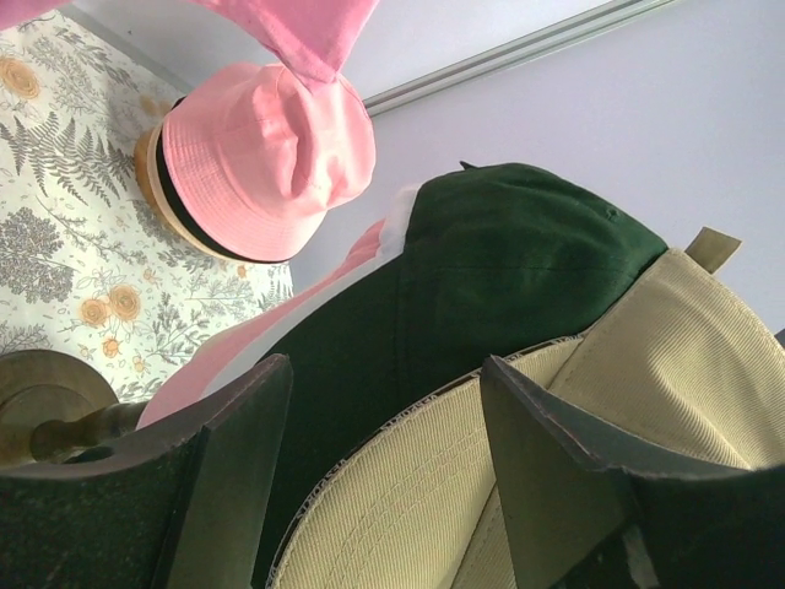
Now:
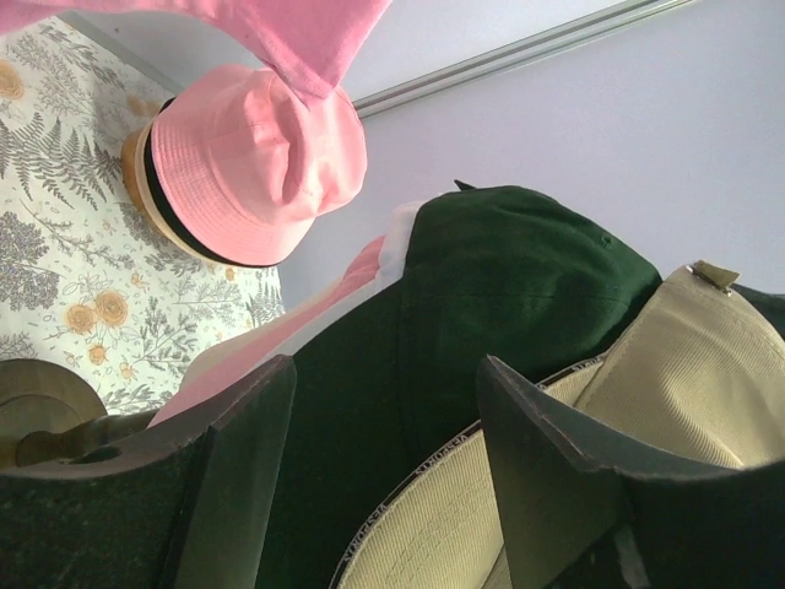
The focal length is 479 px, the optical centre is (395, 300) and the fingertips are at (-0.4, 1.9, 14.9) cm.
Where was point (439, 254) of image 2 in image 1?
[439, 229]
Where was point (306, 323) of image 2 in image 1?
[306, 299]
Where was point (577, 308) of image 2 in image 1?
[578, 280]
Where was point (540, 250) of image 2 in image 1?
[541, 222]
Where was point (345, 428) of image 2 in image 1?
[342, 402]
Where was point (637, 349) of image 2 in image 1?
[624, 322]
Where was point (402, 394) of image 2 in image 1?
[400, 368]
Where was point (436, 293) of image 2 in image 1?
[434, 267]
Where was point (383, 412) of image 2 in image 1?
[380, 386]
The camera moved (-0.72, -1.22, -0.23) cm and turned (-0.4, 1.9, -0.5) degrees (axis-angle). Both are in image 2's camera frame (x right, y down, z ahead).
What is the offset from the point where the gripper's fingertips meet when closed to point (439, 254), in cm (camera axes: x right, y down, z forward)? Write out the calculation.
In image 1: (439, 229)
Lens distortion: small
With the camera's turn undone = (439, 229) rotated by (0.4, -1.9, 0.5) degrees = (424, 226)
Shift in y = 226 − 254 = -28 px
Pixels from centre = 226 − 300 = -74 px
Depth = (focal length × move down − pixels from centre × move ahead) / shift = (479 × (-1.22) − (-74) × (-0.23)) / (-28) = (-584.38 − 17.02) / (-28) = -601.4 / (-28) = 21.5 cm
Right of the camera = (x − centre x) × depth / focal length = (439 − 395) × 21.5 / 479 = 2.0 cm
Down from the camera = (y − centre y) × depth / focal length = (254 − 300) × 21.5 / 479 = -2.1 cm
Offset = (right, down, depth) − fingertips = (2.0, -2.1, 21.5) − (-0.4, 1.9, 14.9) = (2.4, -4.0, 6.6) cm
Between the fingers? no
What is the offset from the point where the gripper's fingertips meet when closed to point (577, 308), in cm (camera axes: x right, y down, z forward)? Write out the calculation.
In image 1: (578, 280)
Lens distortion: small
With the camera's turn undone = (578, 280) rotated by (0.4, -1.9, 0.5) degrees = (560, 278)
Shift in y = 278 − 308 = -30 px
Pixels from centre = 278 − 300 = -22 px
Depth = (focal length × move down − pixels from centre × move ahead) / shift = (479 × (-1.22) − (-22) × (-0.23)) / (-30) = (-584.38 − 5.06) / (-30) = -589.44 / (-30) = 19.6 cm
Right of the camera = (x − centre x) × depth / focal length = (577 − 395) × 19.6 / 479 = 7.4 cm
Down from the camera = (y − centre y) × depth / focal length = (308 − 300) × 19.6 / 479 = 0.3 cm
Offset = (right, down, depth) − fingertips = (7.4, 0.3, 19.6) − (-0.4, 1.9, 14.9) = (7.8, -1.6, 4.7) cm
Between the fingers? no
